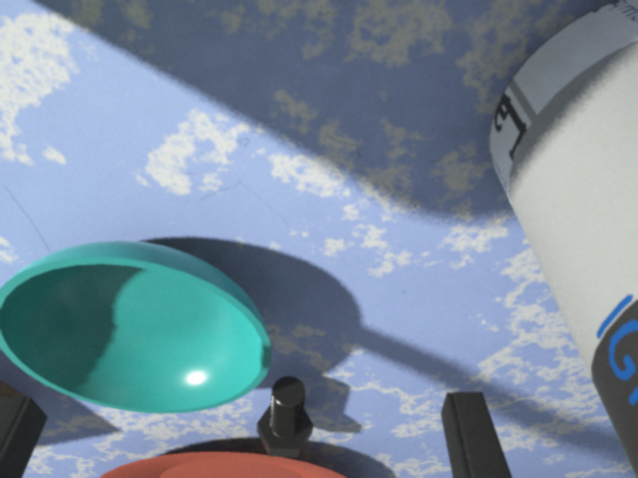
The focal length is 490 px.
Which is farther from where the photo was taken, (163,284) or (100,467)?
(100,467)

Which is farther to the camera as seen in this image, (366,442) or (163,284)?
(366,442)

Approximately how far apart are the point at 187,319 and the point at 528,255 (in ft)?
0.445

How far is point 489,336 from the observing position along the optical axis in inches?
8.52

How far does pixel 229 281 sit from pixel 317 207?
1.51 inches

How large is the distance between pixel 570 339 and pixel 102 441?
26.2 centimetres

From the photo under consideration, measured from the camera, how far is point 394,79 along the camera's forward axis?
0.436 feet

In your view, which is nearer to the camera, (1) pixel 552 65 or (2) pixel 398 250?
(1) pixel 552 65

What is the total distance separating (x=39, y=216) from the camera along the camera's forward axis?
16.6cm

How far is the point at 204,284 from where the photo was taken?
151 mm

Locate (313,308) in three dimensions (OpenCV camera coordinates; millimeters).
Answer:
(-2, 29, 202)

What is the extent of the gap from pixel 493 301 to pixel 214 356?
0.390 ft

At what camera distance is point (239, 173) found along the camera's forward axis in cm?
15.4

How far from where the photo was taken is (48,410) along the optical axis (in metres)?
0.261

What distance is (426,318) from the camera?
0.207m

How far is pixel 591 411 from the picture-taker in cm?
26.6

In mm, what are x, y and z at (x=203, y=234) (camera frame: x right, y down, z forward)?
(-41, -2, 172)
